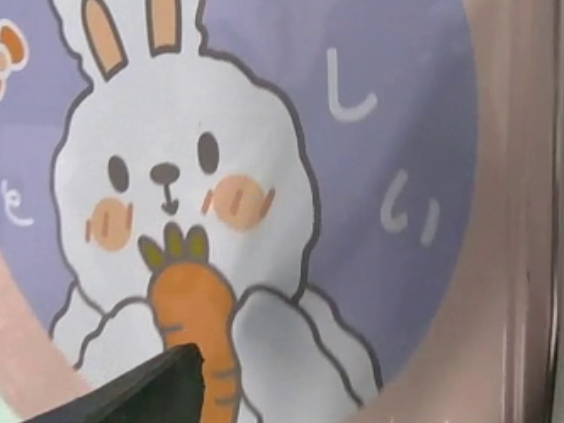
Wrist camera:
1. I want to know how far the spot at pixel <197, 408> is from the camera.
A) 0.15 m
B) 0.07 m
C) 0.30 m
A
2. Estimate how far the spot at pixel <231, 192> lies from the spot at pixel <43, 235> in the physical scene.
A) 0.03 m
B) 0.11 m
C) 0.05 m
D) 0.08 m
D
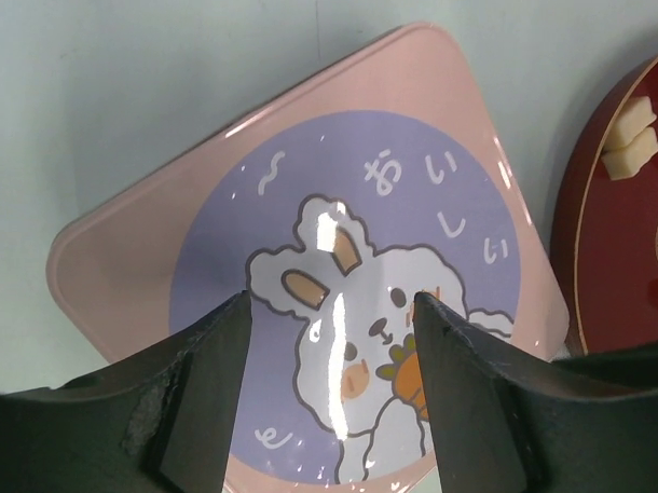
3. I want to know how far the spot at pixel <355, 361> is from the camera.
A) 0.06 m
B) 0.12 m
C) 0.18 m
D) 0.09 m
C
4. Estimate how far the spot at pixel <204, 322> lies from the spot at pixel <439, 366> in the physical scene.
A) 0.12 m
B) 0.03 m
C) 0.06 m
C
